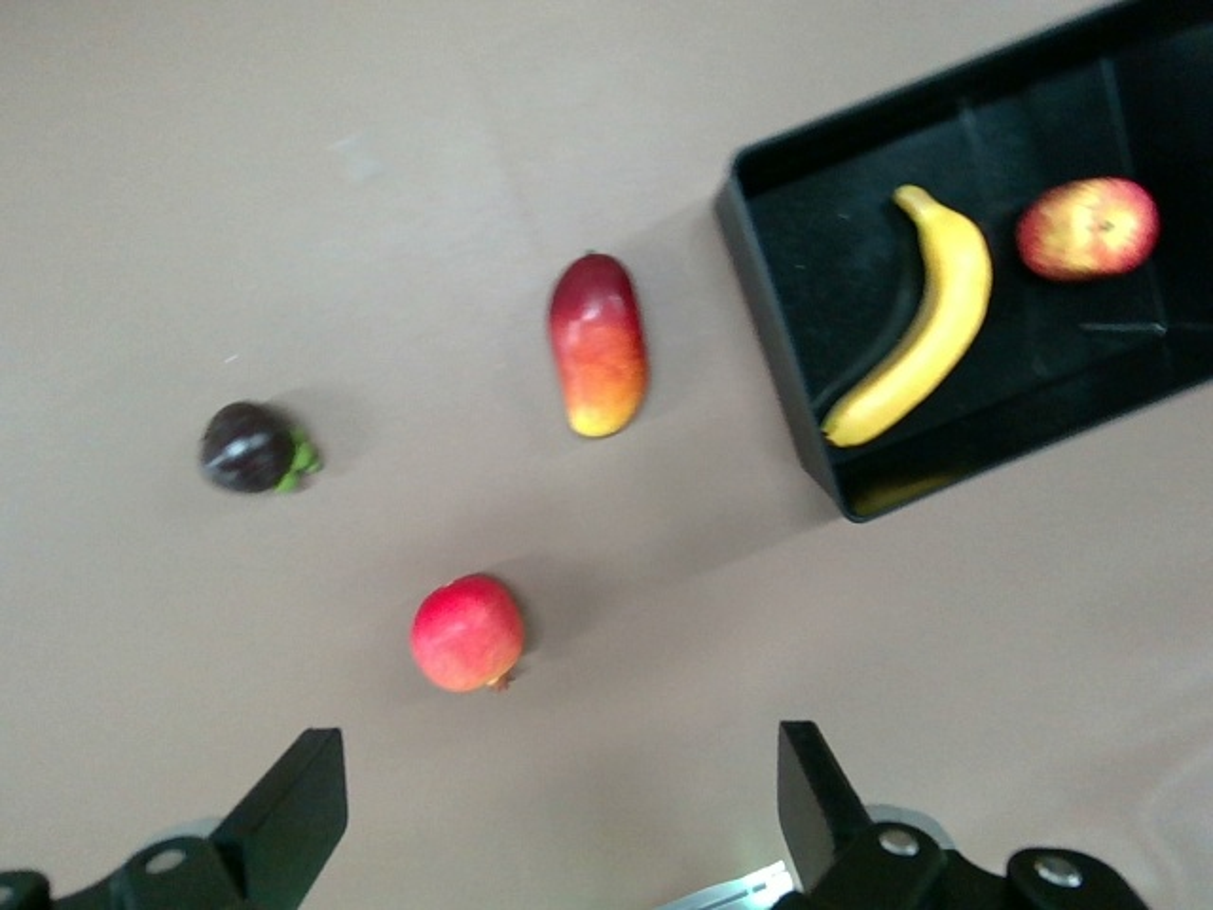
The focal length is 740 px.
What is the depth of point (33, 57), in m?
0.467
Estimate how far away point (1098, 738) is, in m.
0.627
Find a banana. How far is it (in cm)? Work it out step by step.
Location: (950, 317)
Opposite edges: (884, 431), (952, 211)
Size in pixels = √((952 - 884)² + (431 - 211)²) = 230 px
Physical size ≈ 15.4 cm
Depth = focal length · physical size / size in pixels = 740 · 15.4 / 230 = 49.5 cm
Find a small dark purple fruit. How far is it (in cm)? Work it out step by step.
Location: (254, 454)
Opposite edges: (261, 406), (261, 490)
Size in pixels = 490 - 406 = 84 px
Physical size ≈ 5.6 cm
Depth = focal length · physical size / size in pixels = 740 · 5.6 / 84 = 49.3 cm
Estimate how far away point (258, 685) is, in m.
0.561
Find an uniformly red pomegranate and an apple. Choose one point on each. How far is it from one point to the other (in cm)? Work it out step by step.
Uniformly red pomegranate: pixel (465, 639), depth ≈ 50.0 cm
Apple: pixel (1092, 228), depth ≈ 47.9 cm
Difference in the image plane ≈ 49.9 cm
Depth difference = 50.0 - 47.9 = 2.1 cm
Distance = √(difference in the image plane² + depth difference²) = √(49.9² + 2.1²) = 49.9 cm
